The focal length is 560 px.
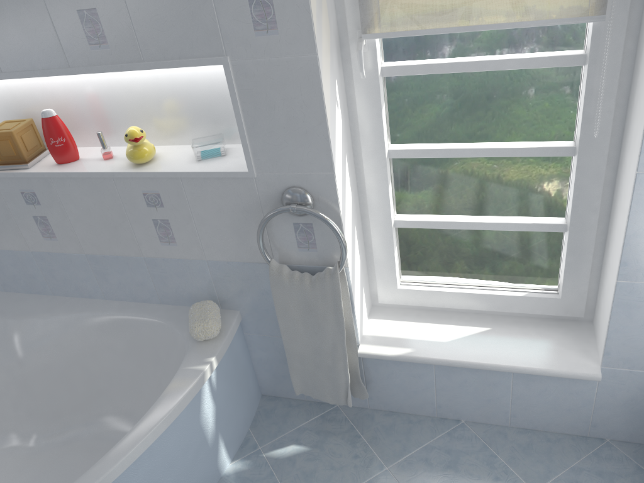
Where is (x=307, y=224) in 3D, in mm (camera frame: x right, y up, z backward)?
(-43, 53, -1707)

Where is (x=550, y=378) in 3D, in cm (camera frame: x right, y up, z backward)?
(73, -44, -179)

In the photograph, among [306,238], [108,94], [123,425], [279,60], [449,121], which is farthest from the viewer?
[123,425]

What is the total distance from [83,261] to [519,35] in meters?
1.66

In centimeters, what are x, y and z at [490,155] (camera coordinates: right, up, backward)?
(49, 25, -163)

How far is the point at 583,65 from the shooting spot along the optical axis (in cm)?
143

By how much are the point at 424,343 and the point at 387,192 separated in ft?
1.75

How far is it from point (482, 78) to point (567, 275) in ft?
2.29

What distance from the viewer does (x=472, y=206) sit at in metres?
1.75

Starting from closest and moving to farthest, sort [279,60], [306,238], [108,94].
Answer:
1. [279,60]
2. [306,238]
3. [108,94]

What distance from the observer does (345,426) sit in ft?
6.78

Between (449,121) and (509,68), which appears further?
(449,121)

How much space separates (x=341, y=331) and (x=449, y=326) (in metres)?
0.41

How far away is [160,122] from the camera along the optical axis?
188cm

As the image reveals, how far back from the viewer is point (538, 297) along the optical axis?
185 cm

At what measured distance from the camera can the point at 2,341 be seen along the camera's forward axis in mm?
2157

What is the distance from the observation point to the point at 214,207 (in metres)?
1.77

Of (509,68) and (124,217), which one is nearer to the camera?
(509,68)

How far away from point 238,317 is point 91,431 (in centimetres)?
78

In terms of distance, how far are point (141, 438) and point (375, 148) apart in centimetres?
109

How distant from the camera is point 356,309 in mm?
1879

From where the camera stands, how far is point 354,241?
5.95 ft

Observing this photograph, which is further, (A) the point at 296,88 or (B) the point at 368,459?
(B) the point at 368,459
